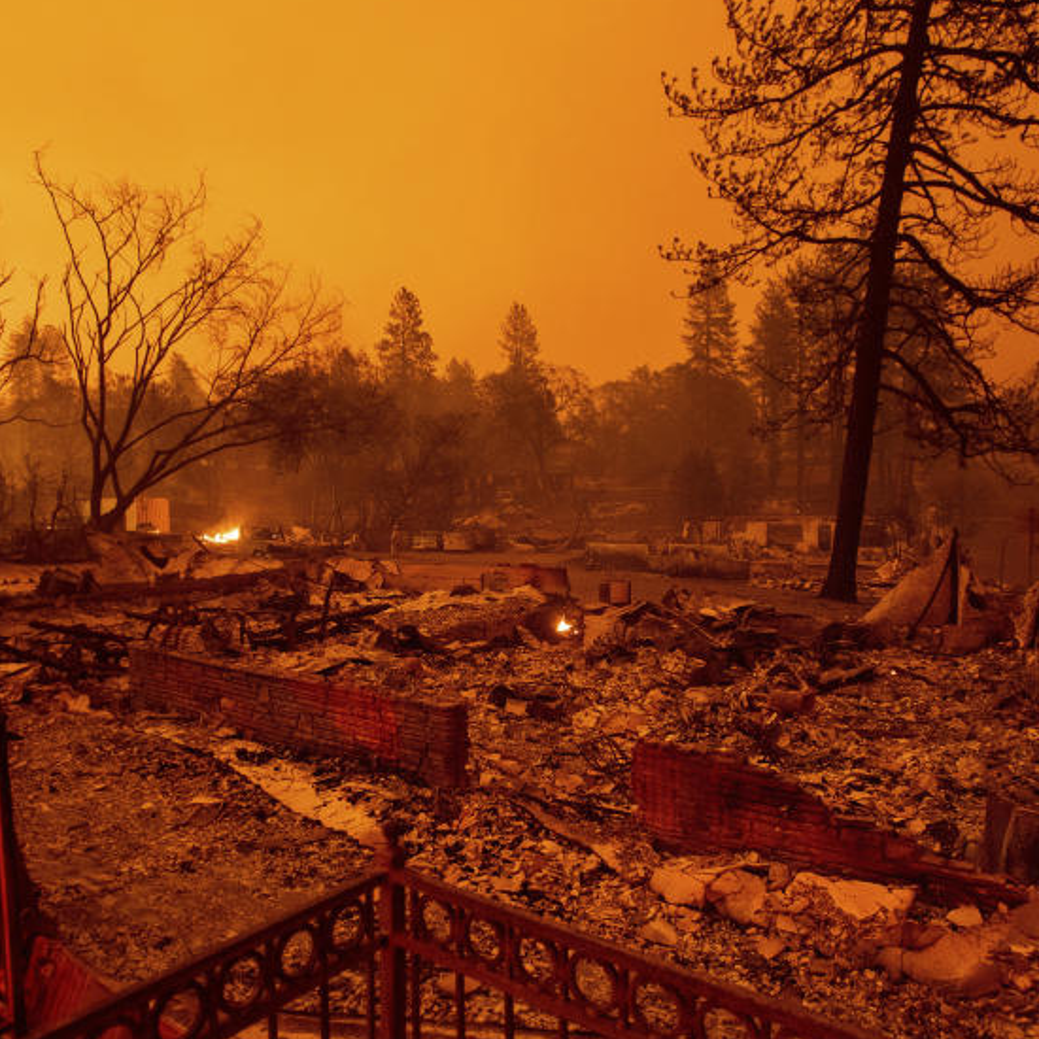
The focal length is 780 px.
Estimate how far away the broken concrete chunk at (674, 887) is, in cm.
490.6
